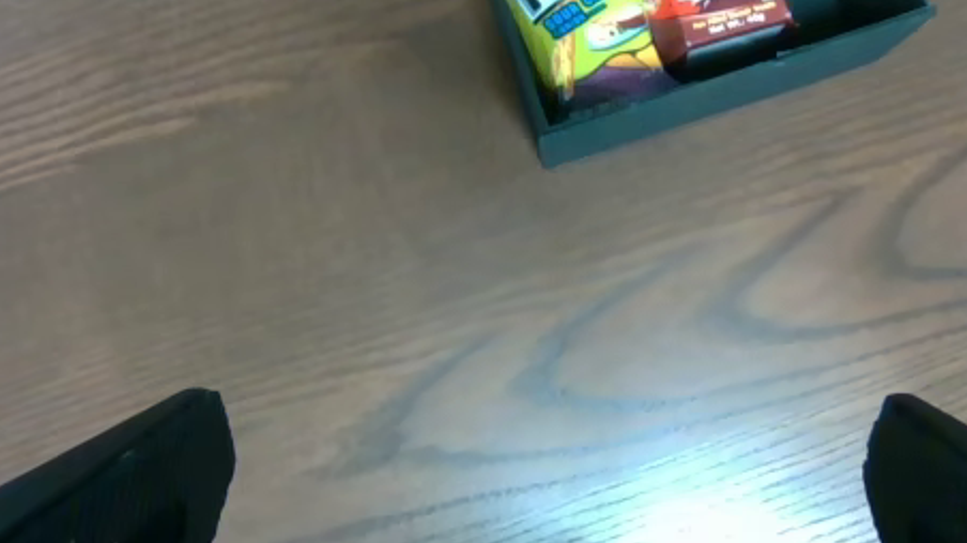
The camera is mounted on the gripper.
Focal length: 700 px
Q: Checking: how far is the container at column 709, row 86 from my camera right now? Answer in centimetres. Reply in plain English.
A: The camera sees the container at column 709, row 86 at a depth of 33.1 centimetres.
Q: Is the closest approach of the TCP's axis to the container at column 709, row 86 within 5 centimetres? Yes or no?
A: No
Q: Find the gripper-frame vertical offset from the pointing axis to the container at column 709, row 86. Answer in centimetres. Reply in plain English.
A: The gripper's vertical error to the container at column 709, row 86, expressed in its own frame, is 3.3 centimetres down.
